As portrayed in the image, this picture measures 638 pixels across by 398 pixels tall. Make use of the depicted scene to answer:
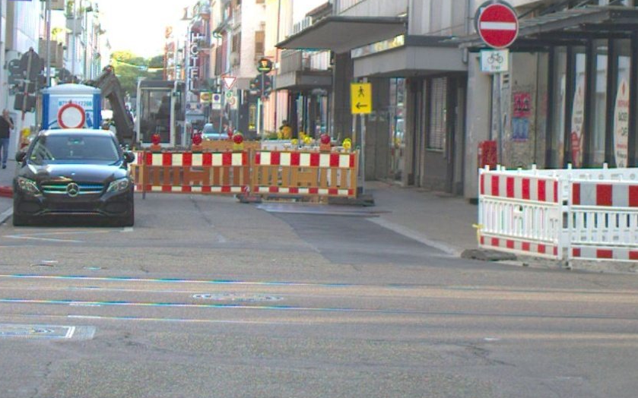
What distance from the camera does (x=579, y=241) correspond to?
3029cm

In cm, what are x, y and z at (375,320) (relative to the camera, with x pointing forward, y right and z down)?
(2121, 46, 98)

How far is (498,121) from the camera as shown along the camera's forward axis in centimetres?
5245

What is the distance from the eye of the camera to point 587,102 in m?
43.7

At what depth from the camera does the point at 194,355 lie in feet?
56.2

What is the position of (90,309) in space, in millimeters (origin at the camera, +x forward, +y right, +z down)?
(21423, -1875, 905)

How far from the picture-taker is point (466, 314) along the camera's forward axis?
22.0 metres

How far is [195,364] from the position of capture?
16.5 metres

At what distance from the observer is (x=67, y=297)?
73.7 ft

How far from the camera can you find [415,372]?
16.6 meters

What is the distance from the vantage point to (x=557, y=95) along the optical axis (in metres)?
47.5

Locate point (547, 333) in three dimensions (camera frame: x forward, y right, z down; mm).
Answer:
(20624, 1790, 1047)
